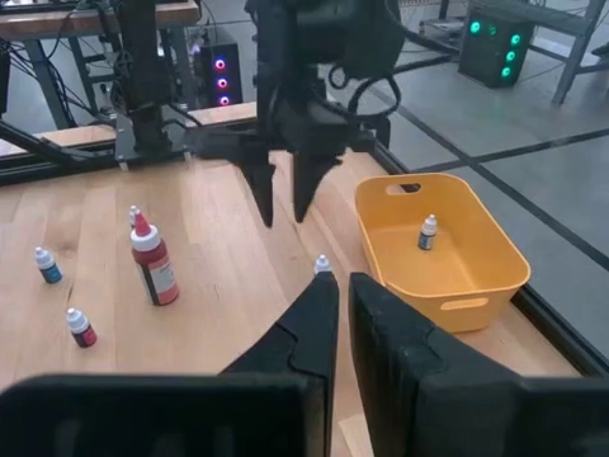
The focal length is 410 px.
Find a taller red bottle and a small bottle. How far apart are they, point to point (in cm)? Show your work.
Taller red bottle: at (150, 254), depth ≈ 42.6 cm
Small bottle: at (46, 262), depth ≈ 48.7 cm
Offset across the image ≈ 14.8 cm
Depth offset = 48.7 - 42.6 = 6.1 cm
Straight-line distance = √(offset across the image² + depth offset²) = √(14.8² + 6.1²) = 16.0 cm
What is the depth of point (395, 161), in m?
0.69
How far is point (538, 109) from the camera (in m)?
2.96
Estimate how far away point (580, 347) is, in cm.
40.6
